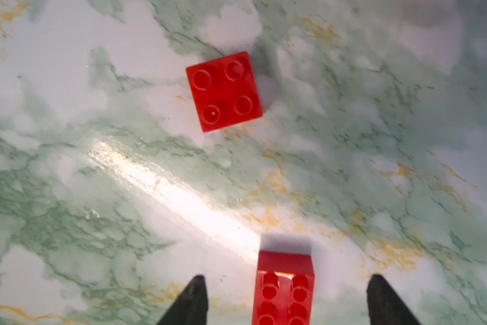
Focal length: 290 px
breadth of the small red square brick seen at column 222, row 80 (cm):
3.2
